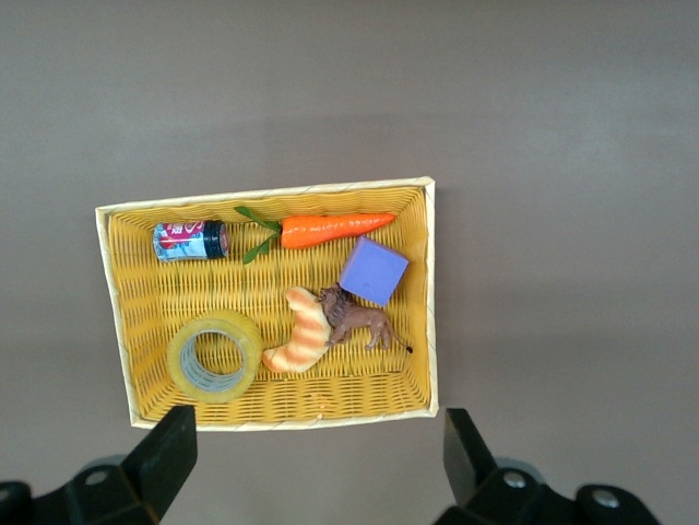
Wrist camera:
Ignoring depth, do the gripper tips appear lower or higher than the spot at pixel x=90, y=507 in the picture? higher
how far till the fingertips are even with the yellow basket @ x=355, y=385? 38.7 cm
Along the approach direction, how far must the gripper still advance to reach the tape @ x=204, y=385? 36.7 cm
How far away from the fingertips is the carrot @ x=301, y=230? 37.1 cm
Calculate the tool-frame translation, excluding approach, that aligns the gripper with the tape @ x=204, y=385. left 17.6 cm, down 14.0 cm
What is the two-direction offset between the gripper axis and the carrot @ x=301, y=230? left 4.7 cm, up 6.0 cm
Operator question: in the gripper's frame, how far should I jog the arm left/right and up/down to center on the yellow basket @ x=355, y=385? right 1.9 cm, down 14.8 cm
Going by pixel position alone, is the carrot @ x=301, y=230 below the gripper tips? no
